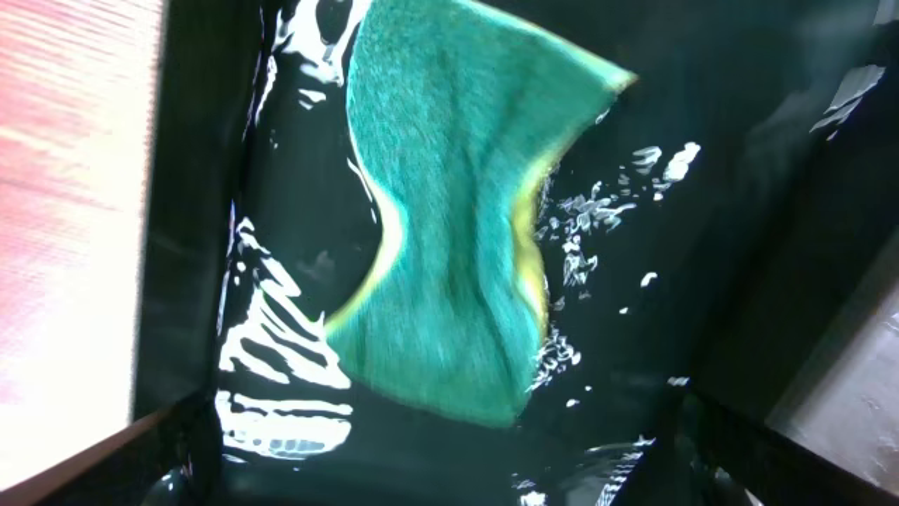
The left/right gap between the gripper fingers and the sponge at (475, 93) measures 0.7 centimetres to the right.
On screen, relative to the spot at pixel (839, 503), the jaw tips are higher.
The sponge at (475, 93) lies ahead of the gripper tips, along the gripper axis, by 4.6 centimetres.
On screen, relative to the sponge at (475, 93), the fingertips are lower.
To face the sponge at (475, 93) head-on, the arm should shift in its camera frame up.
